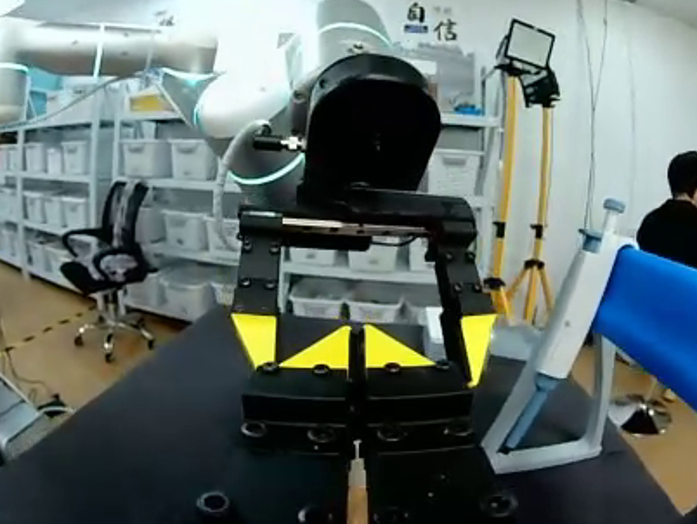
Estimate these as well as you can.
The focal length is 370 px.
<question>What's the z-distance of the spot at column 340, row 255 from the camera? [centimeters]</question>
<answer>203.2 cm</answer>
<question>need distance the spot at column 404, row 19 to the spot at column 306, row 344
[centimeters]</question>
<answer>227.0 cm</answer>
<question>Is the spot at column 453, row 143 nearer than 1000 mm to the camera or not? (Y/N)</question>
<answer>N</answer>
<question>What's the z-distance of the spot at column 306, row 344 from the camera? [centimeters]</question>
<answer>64.7 cm</answer>
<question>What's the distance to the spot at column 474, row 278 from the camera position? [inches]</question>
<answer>7.4 in</answer>
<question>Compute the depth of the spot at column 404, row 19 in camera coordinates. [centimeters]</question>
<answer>202.9 cm</answer>
